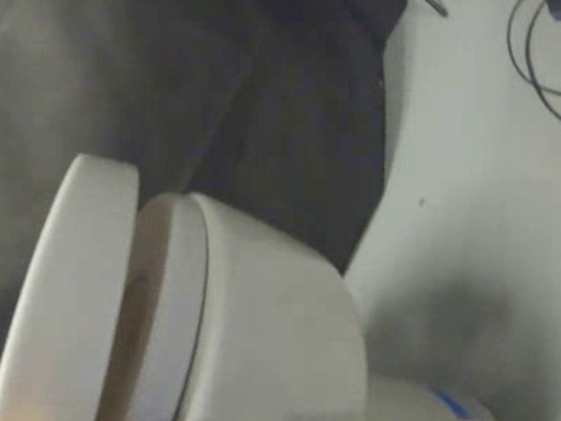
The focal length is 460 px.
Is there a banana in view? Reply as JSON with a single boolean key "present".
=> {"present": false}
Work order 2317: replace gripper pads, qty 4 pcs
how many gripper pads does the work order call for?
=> The work order calls for 4 pcs.
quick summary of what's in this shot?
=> A blurry close-up of chunky rounded white parts in front of a dark grey area, with a pale surface and a thin dark cable on the right.
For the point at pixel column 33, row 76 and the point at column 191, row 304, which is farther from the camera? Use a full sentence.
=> In terms of distance to the camera, between the point at pixel column 33, row 76 and the point at column 191, row 304 the larger belongs to the point at pixel column 33, row 76.
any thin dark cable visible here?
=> Yes, top right.
